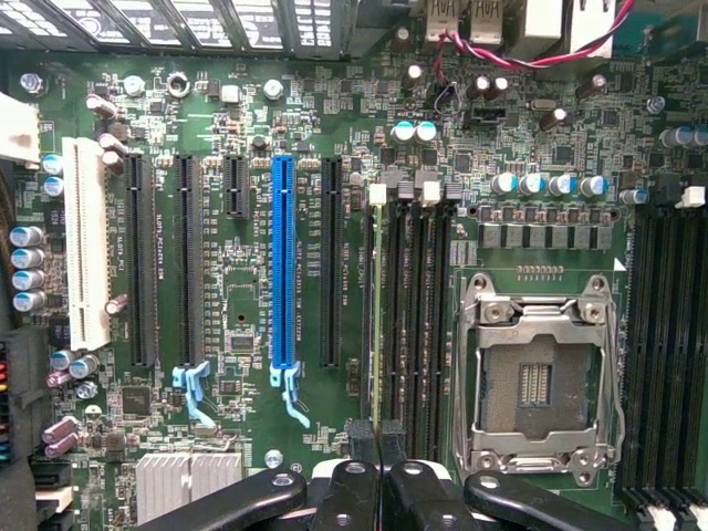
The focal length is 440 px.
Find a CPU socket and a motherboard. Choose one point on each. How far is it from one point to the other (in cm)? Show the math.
CPU socket: pixel (539, 378), depth ≈ 20.3 cm
Motherboard: pixel (273, 253), depth ≈ 18.5 cm
Gap across the image ≈ 13.4 cm
Depth gap = 20.3 - 18.5 = 1.8 cm
Distance = sqrt(gap across the image^2 + depth gap^2) = sqrt(13.4^2 + 1.8^2) = 13.5 cm
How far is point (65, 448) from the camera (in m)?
0.190
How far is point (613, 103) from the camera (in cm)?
19.6
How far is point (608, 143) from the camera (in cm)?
19.7
